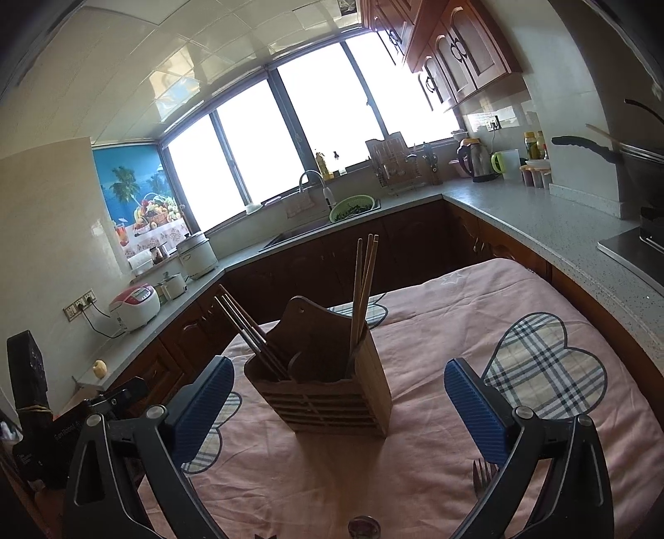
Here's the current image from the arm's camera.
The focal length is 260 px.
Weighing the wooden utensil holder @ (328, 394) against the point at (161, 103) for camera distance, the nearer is the wooden utensil holder @ (328, 394).
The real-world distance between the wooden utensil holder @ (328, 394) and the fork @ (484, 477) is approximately 19.6 centimeters.
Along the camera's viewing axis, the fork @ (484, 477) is 16.9 centimeters out.
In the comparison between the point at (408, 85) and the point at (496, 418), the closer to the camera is the point at (496, 418).
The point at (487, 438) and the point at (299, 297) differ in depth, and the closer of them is the point at (487, 438).
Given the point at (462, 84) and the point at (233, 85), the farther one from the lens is the point at (233, 85).
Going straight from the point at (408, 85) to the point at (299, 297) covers 210.2 centimeters.
